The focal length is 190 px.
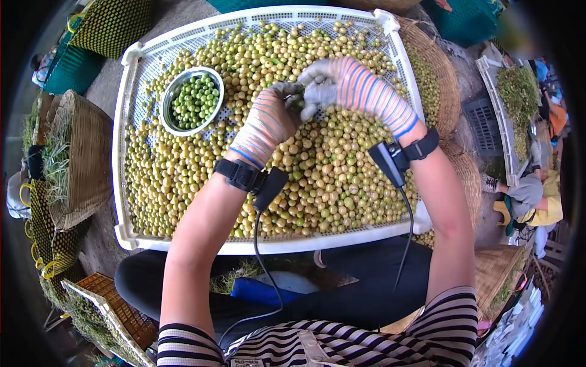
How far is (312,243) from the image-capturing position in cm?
35.2

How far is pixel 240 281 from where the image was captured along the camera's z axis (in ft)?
1.603

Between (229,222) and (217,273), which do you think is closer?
(229,222)

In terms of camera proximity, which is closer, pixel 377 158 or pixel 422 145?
pixel 422 145

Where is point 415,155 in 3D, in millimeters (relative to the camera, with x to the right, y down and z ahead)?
(168, -33, 210)

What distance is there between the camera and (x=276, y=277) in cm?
51.5

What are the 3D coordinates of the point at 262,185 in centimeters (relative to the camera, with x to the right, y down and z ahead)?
(-4.0, 0.8, 27.2)

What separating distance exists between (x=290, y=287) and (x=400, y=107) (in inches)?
21.31

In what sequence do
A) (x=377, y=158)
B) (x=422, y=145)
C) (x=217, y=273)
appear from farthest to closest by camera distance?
(x=217, y=273), (x=377, y=158), (x=422, y=145)

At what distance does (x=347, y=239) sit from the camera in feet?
1.179

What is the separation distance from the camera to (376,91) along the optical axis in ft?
0.630

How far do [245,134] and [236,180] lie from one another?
0.217 ft

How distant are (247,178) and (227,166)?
0.107 feet

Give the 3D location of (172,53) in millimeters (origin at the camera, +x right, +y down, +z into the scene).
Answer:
(-336, -363, 369)

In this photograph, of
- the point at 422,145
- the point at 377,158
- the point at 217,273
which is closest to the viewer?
the point at 422,145

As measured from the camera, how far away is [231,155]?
0.249m

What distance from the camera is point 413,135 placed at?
197 mm

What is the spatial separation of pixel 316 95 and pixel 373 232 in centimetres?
30.0

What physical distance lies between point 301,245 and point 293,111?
0.251 metres

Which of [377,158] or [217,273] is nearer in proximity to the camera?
[377,158]

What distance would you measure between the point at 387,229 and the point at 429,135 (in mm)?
249

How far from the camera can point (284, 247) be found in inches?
13.94

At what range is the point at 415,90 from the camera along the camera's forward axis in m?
0.350
